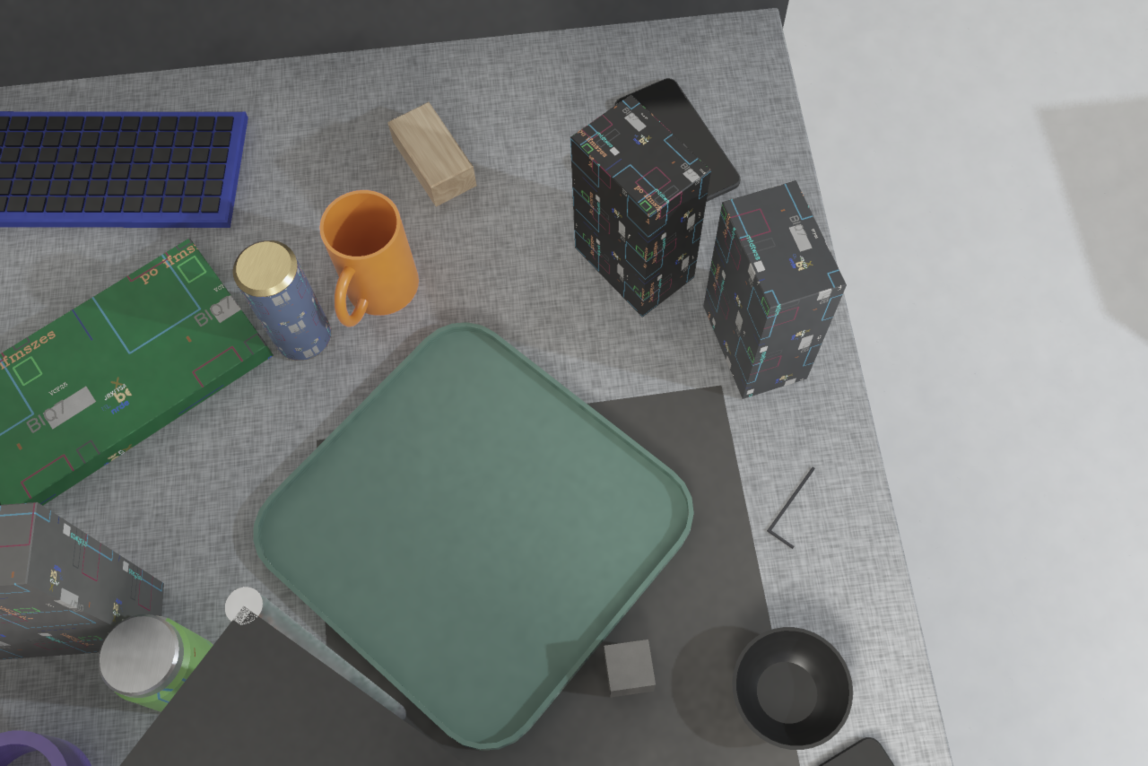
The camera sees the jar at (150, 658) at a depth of 0.82 m.
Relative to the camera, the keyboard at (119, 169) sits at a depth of 1.09 m.
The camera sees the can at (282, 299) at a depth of 0.92 m.
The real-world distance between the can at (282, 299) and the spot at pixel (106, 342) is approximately 0.21 m.
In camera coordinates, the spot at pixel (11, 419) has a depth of 0.98 m.
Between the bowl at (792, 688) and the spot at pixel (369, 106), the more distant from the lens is the spot at pixel (369, 106).
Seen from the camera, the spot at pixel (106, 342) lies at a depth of 1.01 m.
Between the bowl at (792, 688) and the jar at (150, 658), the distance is 0.49 m.
